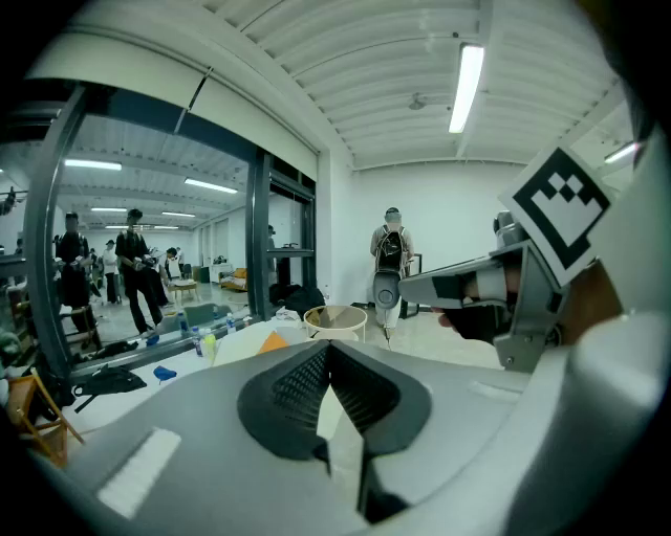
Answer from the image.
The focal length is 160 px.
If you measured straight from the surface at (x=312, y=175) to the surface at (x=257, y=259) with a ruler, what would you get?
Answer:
About 1.386 m, straight-line.
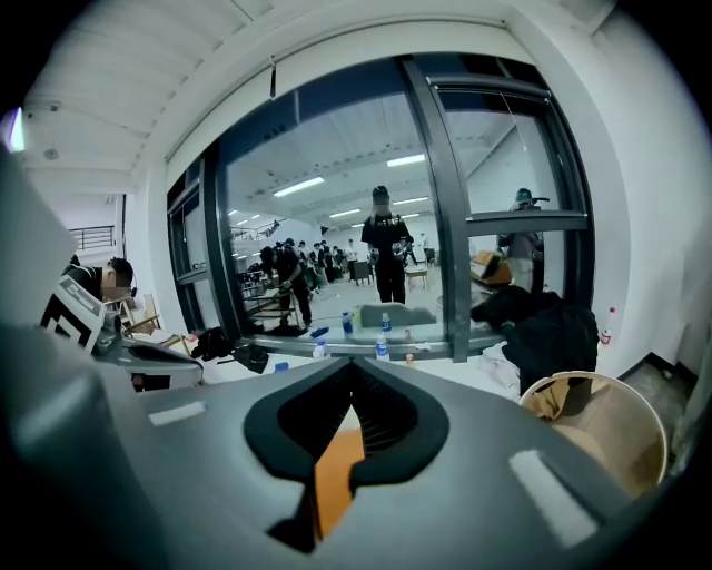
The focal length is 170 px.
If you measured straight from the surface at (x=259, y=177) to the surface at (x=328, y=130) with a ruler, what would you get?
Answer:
About 1.755 m, straight-line.
